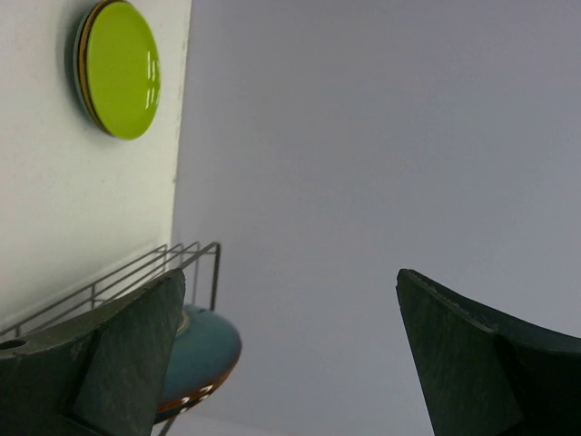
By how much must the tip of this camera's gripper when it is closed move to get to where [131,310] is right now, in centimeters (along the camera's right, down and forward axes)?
(-4.4, 0.2, -4.9)

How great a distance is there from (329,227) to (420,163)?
0.635 feet

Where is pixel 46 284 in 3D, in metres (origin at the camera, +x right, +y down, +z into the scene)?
(-0.271, 0.070, 0.385)

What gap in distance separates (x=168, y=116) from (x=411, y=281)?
1.835 ft

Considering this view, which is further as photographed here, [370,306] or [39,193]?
[370,306]

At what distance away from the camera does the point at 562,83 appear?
0.553 meters

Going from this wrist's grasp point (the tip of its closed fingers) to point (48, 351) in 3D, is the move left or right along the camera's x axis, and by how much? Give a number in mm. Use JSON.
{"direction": "left", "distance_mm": 46}

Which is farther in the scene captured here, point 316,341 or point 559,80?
point 316,341

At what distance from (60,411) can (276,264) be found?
613mm

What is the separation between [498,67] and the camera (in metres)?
0.560

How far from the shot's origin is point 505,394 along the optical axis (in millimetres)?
75

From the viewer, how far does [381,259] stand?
656mm

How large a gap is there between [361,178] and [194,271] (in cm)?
36.6

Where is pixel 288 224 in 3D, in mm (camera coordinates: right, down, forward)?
(-12, 8, 663)

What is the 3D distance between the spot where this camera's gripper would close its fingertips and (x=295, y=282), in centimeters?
54.4

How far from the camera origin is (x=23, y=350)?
0.227 ft

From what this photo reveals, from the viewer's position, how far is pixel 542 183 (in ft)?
1.935

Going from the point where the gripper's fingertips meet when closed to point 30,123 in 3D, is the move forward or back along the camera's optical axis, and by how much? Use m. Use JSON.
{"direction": "forward", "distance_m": 0.180}

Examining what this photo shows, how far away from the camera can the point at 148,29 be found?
1.450ft

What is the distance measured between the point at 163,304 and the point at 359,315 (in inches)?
23.71

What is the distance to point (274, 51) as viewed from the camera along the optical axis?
607mm

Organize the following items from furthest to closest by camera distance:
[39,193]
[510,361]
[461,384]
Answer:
[39,193] > [461,384] > [510,361]

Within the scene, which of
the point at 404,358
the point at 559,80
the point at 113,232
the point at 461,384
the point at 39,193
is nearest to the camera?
the point at 461,384

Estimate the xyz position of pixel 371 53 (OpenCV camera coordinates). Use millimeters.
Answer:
(128, -279, 591)

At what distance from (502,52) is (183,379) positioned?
63.5 cm

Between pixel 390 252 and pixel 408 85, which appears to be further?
pixel 390 252

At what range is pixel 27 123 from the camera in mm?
326
